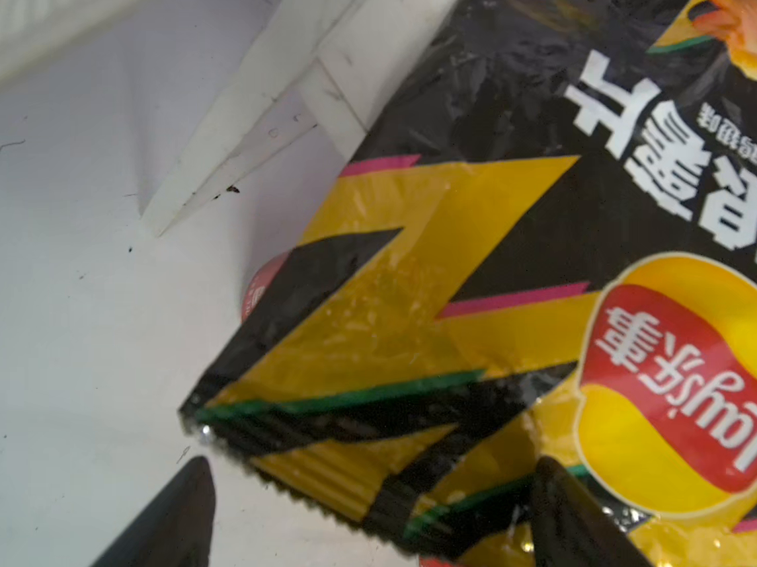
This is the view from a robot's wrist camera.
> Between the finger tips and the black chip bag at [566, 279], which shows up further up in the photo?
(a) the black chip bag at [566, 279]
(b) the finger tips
(a)
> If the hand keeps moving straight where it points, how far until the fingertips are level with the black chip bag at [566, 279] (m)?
0.015 meters
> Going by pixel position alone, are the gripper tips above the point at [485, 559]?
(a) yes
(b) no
(a)
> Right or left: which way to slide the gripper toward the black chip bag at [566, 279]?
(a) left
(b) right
(b)
